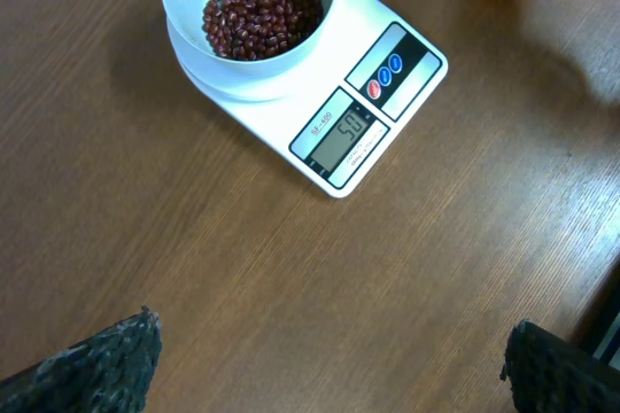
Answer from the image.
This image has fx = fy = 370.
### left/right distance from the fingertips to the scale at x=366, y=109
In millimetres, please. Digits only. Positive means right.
22

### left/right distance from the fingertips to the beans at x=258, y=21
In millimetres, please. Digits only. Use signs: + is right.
-61

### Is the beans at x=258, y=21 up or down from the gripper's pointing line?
up

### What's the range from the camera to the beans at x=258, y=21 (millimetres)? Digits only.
278

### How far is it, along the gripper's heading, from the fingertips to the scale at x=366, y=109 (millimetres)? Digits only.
242

